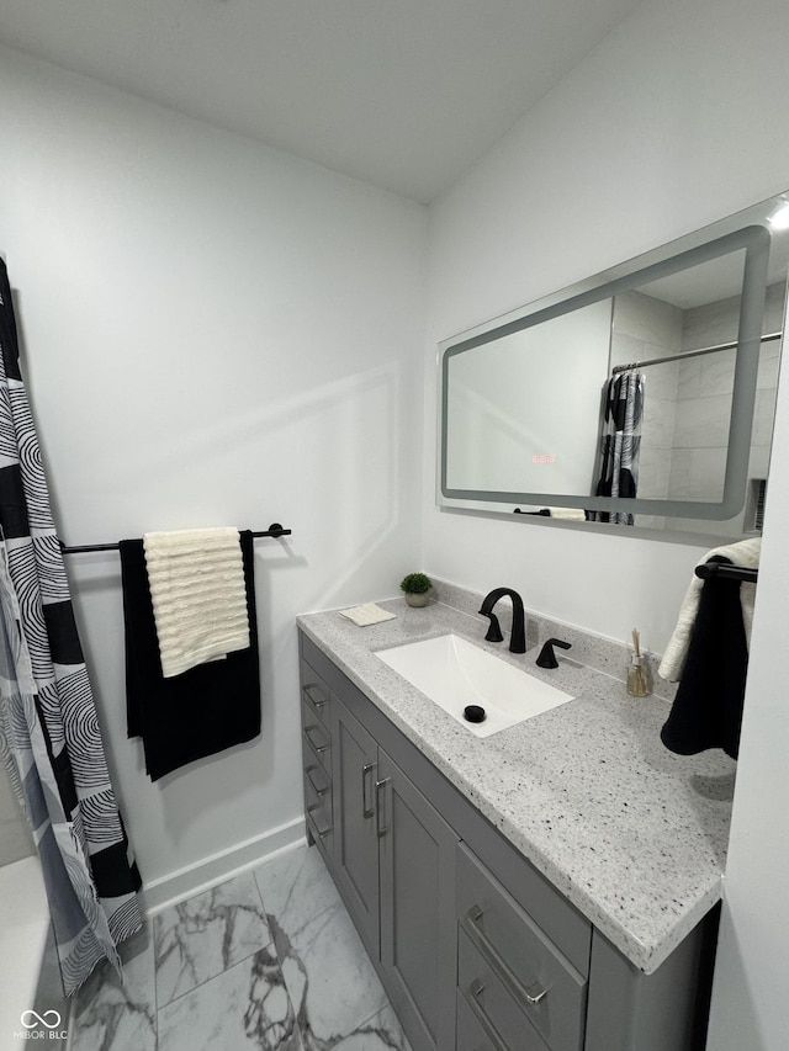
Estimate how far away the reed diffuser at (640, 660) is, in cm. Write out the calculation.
Edges: (636, 629), (636, 697)
True size ≈ 16.0 cm
Size in pixels = 697 - 629 = 68 px
Focal length ≈ 420 px
Depth = focal length · true size / size in pixels = 420 · 16.0 / 68 = 98.8 cm
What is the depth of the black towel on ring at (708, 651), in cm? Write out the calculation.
Edges: (720, 559), (698, 754)
True size ≈ 28.9 cm
Size in pixels = √((720 - 698)² + (754 - 559)²) = 196 px
Depth = focal length · true size / size in pixels = 420 · 28.9 / 196 = 61.9 cm
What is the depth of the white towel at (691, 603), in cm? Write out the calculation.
Edges: (727, 544), (675, 683)
True size ≈ 22.5 cm
Size in pixels = √((727 - 675)² + (683 - 544)²) = 148 px
Depth = focal length · true size / size in pixels = 420 · 22.5 / 148 = 63.9 cm
